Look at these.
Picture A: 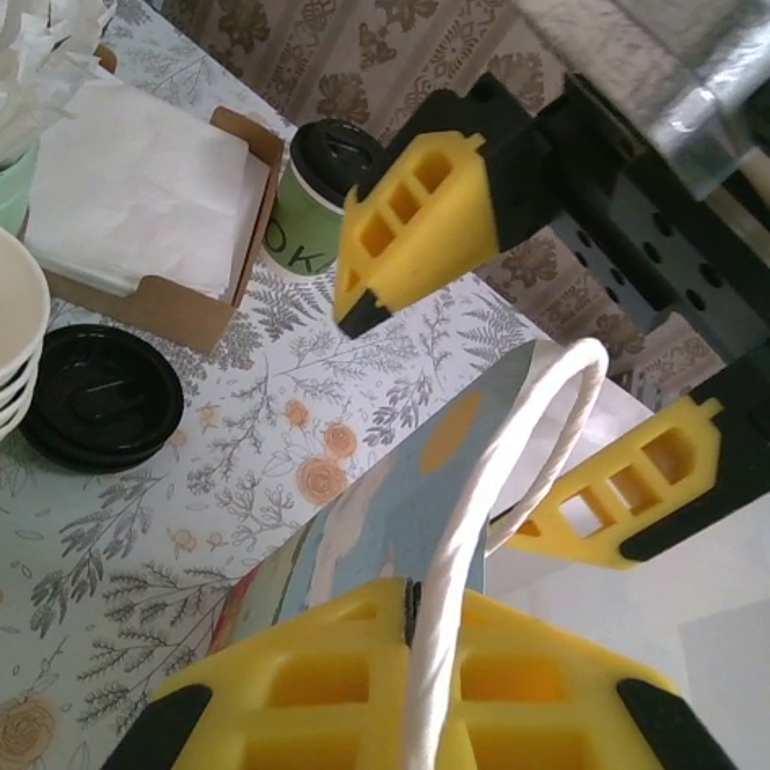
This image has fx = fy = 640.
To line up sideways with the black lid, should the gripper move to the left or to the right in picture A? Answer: Left
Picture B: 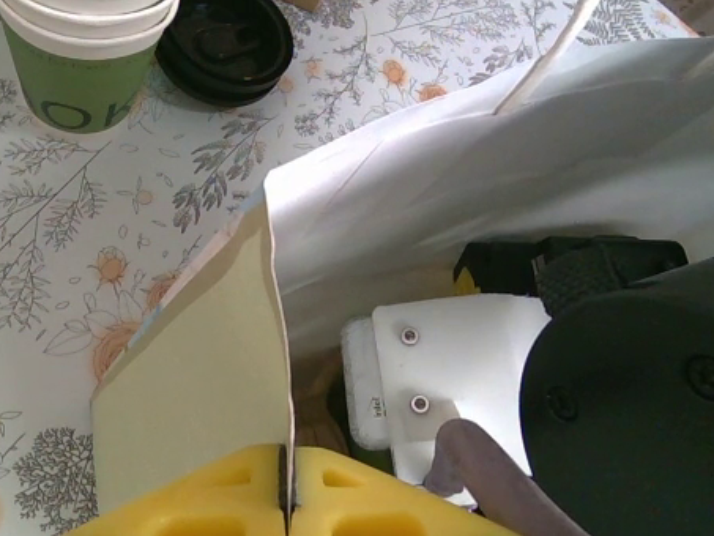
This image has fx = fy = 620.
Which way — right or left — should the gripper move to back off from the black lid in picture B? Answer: Right
